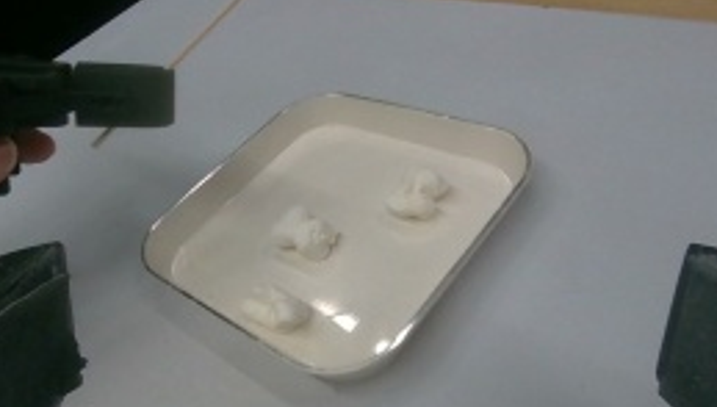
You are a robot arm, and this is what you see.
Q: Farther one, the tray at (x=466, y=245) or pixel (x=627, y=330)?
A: Of the tray at (x=466, y=245) and pixel (x=627, y=330), the more distant from the viewpoint is the tray at (x=466, y=245).
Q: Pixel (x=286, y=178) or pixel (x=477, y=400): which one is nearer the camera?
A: For pixel (x=286, y=178) versus pixel (x=477, y=400), closer to the camera is pixel (x=477, y=400).
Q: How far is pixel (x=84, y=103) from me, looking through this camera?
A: The z-distance from the camera to pixel (x=84, y=103) is 0.226m.
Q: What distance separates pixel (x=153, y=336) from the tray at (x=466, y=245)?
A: The segment joining pixel (x=153, y=336) and the tray at (x=466, y=245) has a length of 0.147m.
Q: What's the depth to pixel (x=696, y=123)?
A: The estimated depth of pixel (x=696, y=123) from the camera is 0.293m.
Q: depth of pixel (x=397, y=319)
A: Relative to the camera, pixel (x=397, y=319) sits at a depth of 0.244m.
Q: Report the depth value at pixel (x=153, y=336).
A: From the lens, pixel (x=153, y=336) is about 0.269m away.
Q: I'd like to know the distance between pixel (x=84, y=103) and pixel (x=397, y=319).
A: Pixel (x=84, y=103) and pixel (x=397, y=319) sit about 0.150m from each other.
